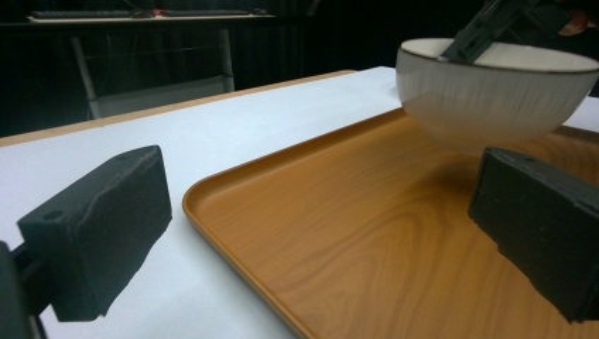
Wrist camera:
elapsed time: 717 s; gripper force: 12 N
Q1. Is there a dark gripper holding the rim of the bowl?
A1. Yes, a dark gripper is at the rim of the bowl.

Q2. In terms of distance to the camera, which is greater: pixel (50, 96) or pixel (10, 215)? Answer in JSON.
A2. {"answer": "pixel (50, 96)"}

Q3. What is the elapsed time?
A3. The elapsed time is 717 s.

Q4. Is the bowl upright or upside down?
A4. The bowl is upright, with its opening facing up.

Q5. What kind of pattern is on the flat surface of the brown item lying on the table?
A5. It has a wood-grain pattern.

